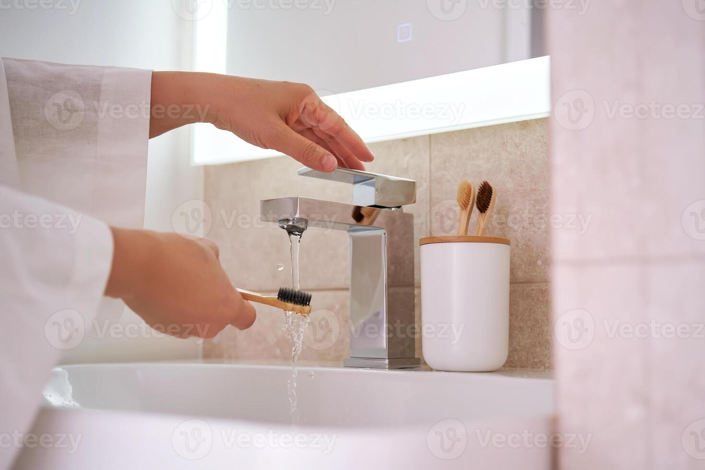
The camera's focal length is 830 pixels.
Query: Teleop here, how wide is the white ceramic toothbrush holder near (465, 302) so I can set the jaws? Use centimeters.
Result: 7.1 centimeters
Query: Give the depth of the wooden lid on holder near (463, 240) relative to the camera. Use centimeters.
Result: 68.9 centimeters
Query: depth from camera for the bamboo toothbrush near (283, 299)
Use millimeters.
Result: 630 millimeters
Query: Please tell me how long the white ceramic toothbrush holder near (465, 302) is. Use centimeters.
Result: 11.2 centimeters
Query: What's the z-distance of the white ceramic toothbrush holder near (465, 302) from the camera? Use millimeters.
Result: 687 millimeters
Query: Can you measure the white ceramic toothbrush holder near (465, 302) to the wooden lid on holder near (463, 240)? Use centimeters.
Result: 5.2 centimeters
